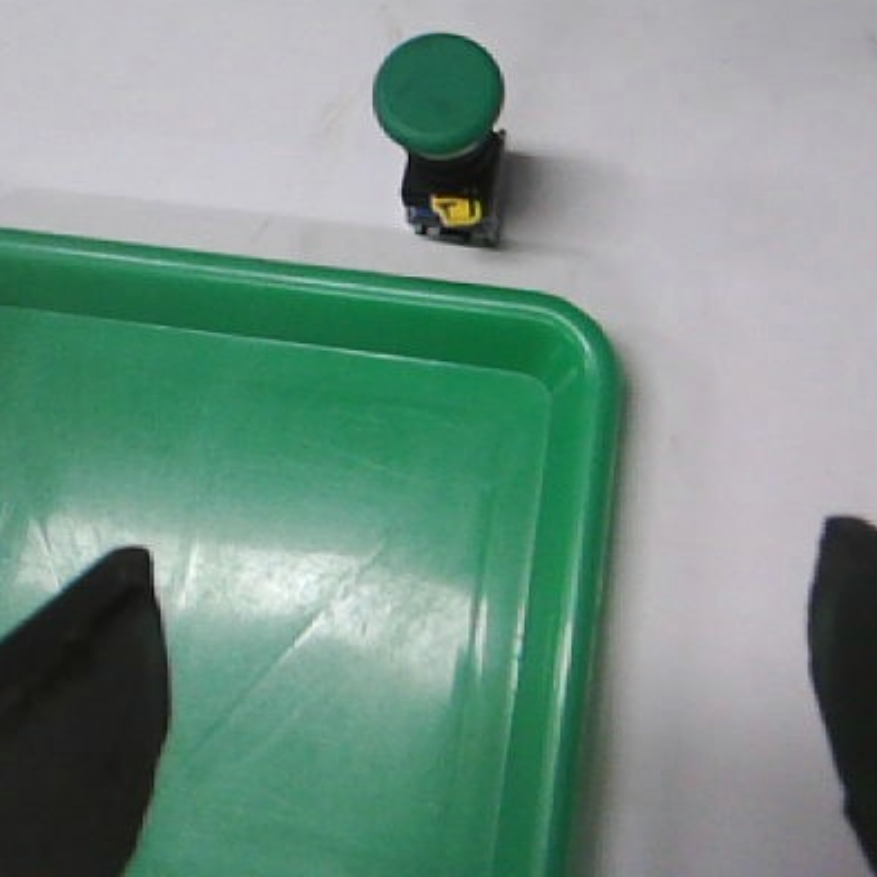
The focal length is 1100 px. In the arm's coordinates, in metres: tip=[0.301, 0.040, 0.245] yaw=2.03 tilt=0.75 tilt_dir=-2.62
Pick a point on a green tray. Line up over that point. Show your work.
Green tray: pixel (355, 465)
Spot straight below the gripper: (543, 709)
Error right in the picture: about -0.058 m
Error up in the picture: about 0.076 m
Picture right, in the arm's axes = (cos(yaw), sin(yaw)) = (cos(2.03), sin(2.03)) = (-0.443, 0.896)
Picture up, in the arm's axes = (-sin(yaw), cos(yaw)) = (-0.896, -0.443)
Move = error right * picture right + error up * picture up = -0.058 * (-0.443, 0.896) + 0.076 * (-0.896, -0.443) = (-0.042, -0.086) m
New position = tip + move = (0.301, 0.040) + (-0.042, -0.086) = (0.259, -0.046) m
Length of the move = sqrt((-0.042)^2 + (-0.086)^2) = 0.096 m
Lined up to begin with (within 0.02 m)? 0.096 >= 0.02, so no
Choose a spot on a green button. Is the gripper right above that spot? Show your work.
Green button: pixel (440, 83)
Spot straight below the gripper: (543, 709)
Error right in the picture: about -0.021 m
Error up in the picture: about 0.167 m
Picture right, in the arm's axes = (cos(yaw), sin(yaw)) = (cos(2.03), sin(2.03)) = (-0.443, 0.896)
Picture up, in the arm's axes = (-sin(yaw), cos(yaw)) = (-0.896, -0.443)
Move = error right * picture right + error up * picture up = -0.021 * (-0.443, 0.896) + 0.167 * (-0.896, -0.443) = (-0.140, -0.093) m
New position = tip + move = (0.301, 0.040) + (-0.140, -0.093) = (0.161, -0.053) m
Length of the move = sqrt((-0.140)^2 + (-0.093)^2) = 0.168 m
Lined up (within 0.02 m)? 0.168 >= 0.02, so no
